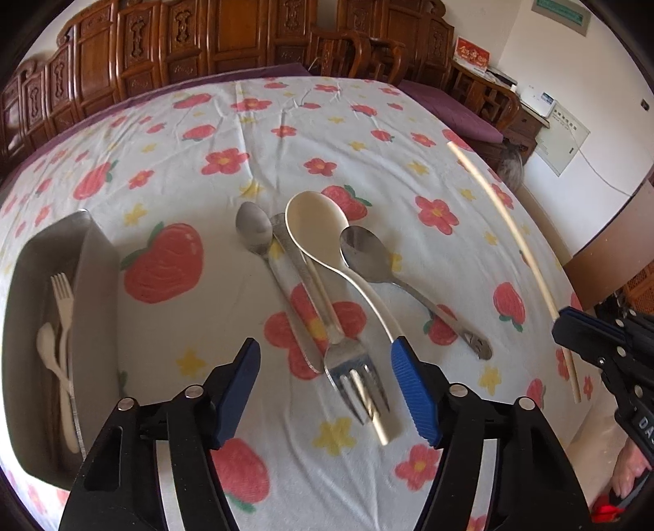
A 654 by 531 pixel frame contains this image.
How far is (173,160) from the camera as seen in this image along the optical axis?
0.241 metres

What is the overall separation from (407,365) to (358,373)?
1.96 inches

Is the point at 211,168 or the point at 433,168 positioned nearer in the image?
the point at 211,168

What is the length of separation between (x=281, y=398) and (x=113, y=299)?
154 millimetres

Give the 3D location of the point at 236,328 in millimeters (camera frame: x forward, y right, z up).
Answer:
(161, -61, -34)

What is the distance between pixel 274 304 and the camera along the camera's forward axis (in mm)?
174

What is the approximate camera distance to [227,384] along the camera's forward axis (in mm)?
80

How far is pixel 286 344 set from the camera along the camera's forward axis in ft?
0.529

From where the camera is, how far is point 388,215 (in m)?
0.235

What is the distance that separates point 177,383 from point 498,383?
0.810ft

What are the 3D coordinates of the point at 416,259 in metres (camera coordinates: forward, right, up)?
(0.212, 0.079, 0.016)

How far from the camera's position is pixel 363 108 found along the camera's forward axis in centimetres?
37.4

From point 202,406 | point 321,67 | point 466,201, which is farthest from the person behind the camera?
point 321,67

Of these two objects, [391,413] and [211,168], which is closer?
[391,413]

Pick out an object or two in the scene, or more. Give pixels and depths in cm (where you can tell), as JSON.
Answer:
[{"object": "pale chopstick", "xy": [382, 429], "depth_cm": 13.7}, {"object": "metal tray", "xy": [98, 286]}, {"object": "small metal spoon", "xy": [254, 229], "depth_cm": 19.1}, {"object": "white fork", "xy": [63, 311]}, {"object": "cream spoon", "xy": [315, 221], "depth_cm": 18.8}, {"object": "larger metal spoon", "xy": [364, 253], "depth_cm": 19.1}]

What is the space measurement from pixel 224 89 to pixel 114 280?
0.445 meters

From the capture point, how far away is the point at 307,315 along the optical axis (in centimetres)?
17.4

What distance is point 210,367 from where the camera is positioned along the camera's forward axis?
0.145 m
